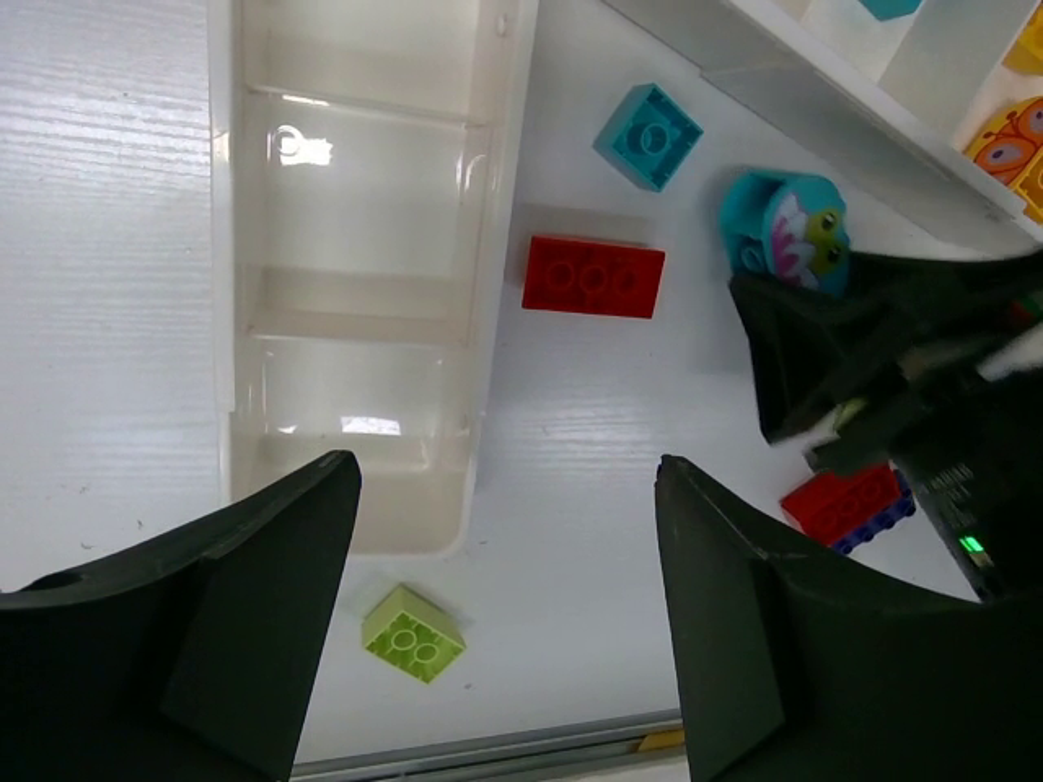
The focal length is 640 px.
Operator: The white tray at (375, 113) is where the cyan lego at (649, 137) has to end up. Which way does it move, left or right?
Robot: left
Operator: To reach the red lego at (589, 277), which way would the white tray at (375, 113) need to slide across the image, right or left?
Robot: right
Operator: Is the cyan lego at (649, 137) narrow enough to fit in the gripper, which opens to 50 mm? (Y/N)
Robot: Y
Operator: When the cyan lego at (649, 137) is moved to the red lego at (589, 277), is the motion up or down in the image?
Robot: down
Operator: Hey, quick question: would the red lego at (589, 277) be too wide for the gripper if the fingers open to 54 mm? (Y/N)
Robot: N
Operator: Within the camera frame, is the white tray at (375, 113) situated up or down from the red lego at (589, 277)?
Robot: up
